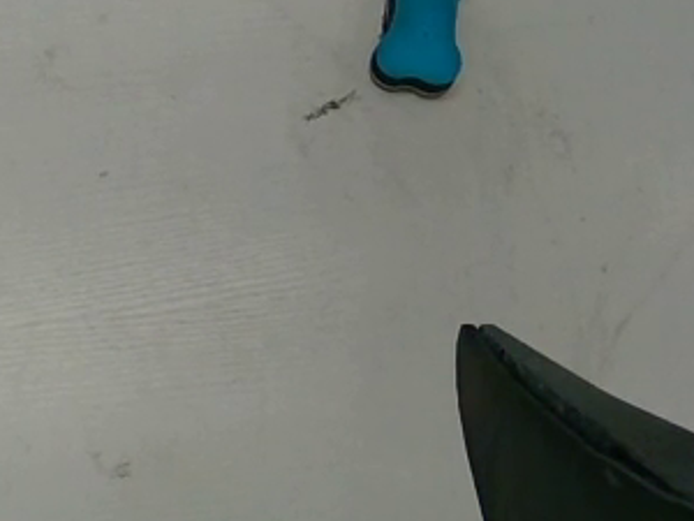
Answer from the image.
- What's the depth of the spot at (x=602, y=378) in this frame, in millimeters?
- 419 mm
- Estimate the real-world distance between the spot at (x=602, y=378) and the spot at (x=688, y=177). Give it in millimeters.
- 105 mm
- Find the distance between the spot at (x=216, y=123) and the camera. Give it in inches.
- 16.2 in
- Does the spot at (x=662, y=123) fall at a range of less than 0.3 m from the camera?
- No
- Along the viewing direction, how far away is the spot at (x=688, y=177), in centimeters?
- 44.2 cm
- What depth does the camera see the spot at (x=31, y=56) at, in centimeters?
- 40.4 cm
